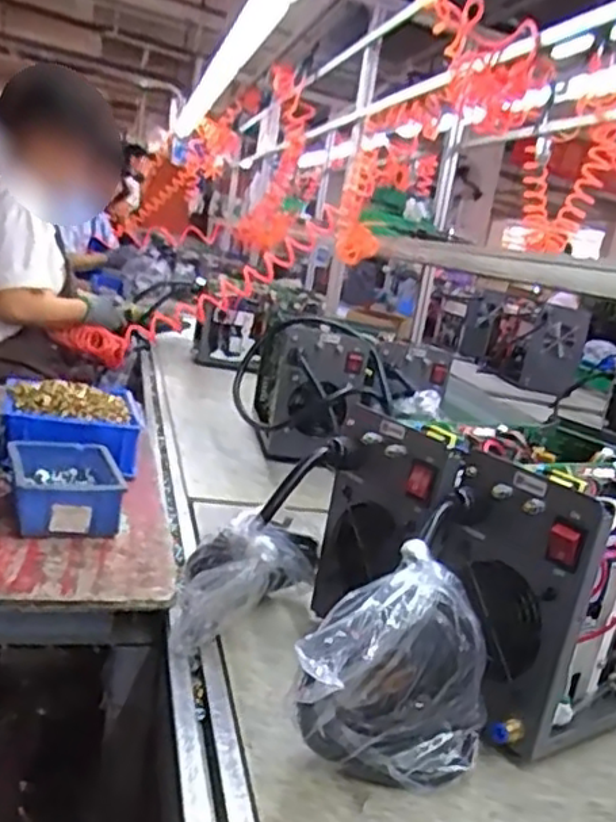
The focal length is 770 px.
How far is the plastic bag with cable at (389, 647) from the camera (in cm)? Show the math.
Edge pixels: (411, 539), (411, 788)
Physical size ≈ 15.9 cm
Size in pixels = 788 - 539 = 249 px
Distance from the camera = focal length * physical size / size in pixels = 770 * 15.9 / 249 = 49.2 cm
